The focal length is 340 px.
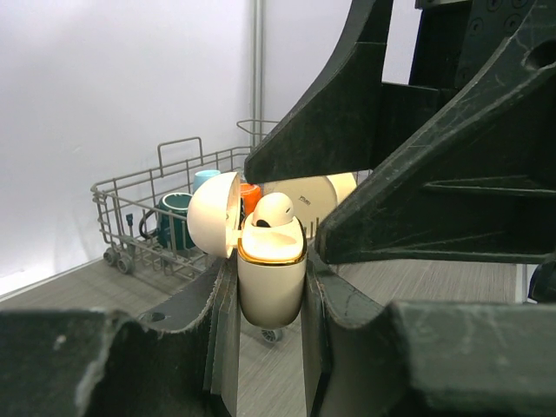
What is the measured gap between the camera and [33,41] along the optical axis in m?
0.539

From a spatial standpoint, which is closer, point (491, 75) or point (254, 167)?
point (491, 75)

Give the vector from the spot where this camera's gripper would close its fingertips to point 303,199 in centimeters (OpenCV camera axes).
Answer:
(4.9, -3.9, 48.9)

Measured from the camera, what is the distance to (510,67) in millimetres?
94

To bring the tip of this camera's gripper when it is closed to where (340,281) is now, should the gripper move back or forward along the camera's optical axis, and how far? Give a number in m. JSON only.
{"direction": "back", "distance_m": 0.048}

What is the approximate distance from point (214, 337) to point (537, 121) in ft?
0.359

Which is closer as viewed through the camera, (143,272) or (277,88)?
(143,272)

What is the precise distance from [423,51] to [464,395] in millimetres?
179

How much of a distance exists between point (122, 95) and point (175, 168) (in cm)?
20.3

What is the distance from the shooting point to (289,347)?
479 mm

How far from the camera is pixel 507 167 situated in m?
0.106

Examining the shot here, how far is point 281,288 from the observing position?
0.103m

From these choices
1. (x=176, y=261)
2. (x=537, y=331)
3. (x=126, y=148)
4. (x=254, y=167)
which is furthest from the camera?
(x=126, y=148)

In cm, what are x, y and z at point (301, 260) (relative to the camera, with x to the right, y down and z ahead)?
(0.7, 1.5, 10.5)

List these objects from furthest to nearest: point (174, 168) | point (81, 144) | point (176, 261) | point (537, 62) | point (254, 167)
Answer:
point (174, 168) > point (81, 144) > point (176, 261) > point (254, 167) > point (537, 62)

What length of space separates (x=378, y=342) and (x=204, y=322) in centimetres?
3.9

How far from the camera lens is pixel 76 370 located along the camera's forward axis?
31 millimetres

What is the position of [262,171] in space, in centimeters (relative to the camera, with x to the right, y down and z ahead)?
(-0.8, -1.9, 17.0)

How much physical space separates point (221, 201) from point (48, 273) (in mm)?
694

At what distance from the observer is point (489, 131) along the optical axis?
9.7 cm

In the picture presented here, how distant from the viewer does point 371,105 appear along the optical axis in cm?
18.2

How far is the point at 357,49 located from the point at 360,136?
0.144 ft

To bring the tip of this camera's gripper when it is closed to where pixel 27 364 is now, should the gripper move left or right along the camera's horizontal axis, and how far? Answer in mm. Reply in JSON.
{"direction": "left", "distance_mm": 20}

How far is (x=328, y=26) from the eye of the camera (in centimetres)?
83.4

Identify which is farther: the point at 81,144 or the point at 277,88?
the point at 277,88

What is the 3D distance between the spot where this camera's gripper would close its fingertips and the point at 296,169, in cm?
5.0

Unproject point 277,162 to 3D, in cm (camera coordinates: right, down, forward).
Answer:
(-0.1, -2.4, 17.2)
